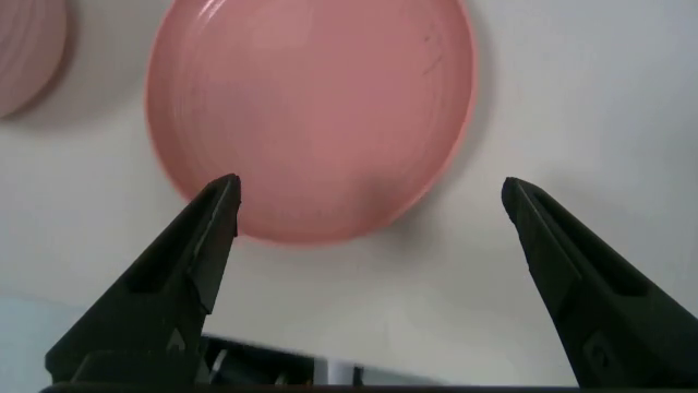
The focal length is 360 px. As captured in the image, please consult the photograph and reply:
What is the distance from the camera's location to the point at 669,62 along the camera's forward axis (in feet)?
0.604

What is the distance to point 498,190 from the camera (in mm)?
184

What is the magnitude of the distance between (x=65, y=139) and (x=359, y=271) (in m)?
0.202

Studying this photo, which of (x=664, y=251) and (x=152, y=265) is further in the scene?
(x=664, y=251)

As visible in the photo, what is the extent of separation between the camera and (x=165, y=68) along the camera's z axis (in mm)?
197

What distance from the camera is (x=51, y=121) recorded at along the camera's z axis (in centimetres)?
22.5

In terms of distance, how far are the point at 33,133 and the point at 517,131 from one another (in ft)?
0.966

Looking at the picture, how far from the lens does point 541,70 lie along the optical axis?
0.192 m

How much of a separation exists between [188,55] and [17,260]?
0.161 meters

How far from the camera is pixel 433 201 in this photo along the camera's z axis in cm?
18.7

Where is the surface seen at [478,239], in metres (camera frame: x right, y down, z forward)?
(0.067, 0.022, 0.182)

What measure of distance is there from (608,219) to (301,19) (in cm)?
19.7

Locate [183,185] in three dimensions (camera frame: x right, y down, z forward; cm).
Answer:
(-9.0, -0.6, 19.3)

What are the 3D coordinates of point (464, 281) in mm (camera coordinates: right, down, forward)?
(59, 43, 180)

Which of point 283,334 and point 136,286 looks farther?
point 283,334

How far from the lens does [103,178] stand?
214 millimetres

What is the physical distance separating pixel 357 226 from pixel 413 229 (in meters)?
0.031

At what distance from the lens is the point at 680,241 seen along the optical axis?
17.1 cm

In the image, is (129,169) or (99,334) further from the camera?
(129,169)

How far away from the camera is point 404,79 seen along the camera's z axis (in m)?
0.195

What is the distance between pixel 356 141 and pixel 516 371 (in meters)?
0.142
